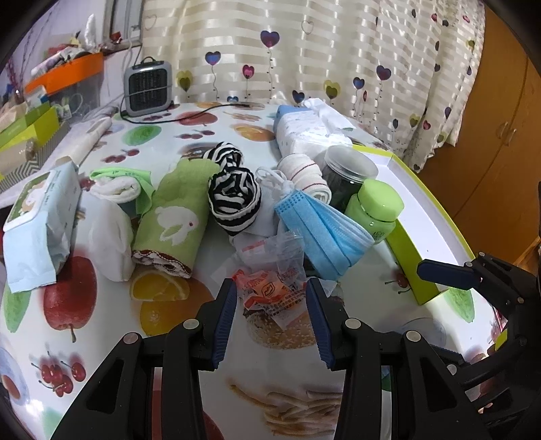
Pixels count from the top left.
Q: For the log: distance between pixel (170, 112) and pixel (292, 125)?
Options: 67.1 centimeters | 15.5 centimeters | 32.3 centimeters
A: 32.3 centimeters
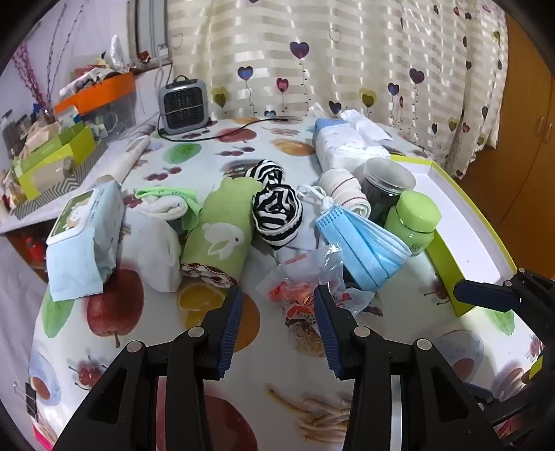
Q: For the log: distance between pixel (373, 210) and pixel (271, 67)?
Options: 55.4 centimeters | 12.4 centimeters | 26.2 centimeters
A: 55.4 centimeters
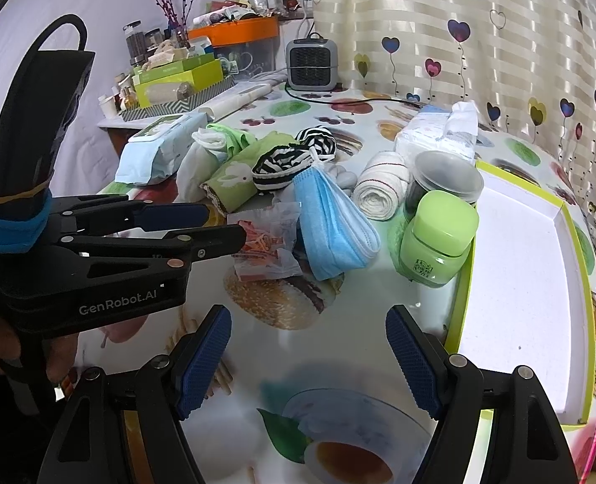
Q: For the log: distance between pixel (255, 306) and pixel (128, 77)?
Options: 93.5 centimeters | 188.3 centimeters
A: 93.5 centimeters
